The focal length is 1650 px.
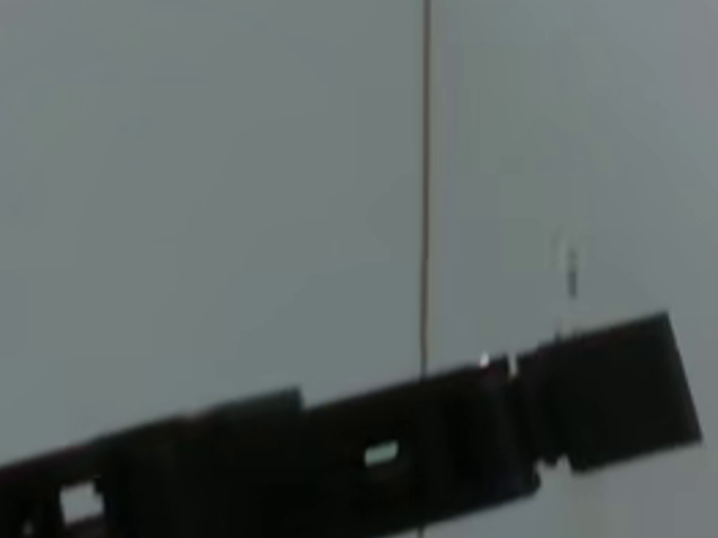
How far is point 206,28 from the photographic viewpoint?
28.53 inches

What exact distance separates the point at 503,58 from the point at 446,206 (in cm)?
6.0

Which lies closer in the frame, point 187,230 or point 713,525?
point 713,525

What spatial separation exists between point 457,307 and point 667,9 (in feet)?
0.434

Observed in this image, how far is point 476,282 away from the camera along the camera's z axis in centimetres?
61.3

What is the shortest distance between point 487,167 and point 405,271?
51mm

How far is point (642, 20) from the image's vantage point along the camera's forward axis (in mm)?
592

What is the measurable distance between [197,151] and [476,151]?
145 millimetres

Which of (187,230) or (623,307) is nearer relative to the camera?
(623,307)

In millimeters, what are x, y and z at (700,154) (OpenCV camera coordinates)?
(117, -39, 568)

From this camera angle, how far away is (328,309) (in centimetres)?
65.2

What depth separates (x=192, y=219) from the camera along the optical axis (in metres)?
0.706

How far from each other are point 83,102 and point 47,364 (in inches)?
4.83

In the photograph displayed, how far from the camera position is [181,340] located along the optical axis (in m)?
0.696

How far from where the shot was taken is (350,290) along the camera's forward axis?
2.123ft

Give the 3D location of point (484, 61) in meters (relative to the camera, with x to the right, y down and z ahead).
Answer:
(0.048, -0.080, 0.630)

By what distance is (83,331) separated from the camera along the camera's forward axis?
0.732m

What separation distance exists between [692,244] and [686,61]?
66 mm

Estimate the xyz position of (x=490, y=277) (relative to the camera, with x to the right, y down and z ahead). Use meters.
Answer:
(0.048, 0.003, 0.610)

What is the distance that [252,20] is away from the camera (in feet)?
2.325
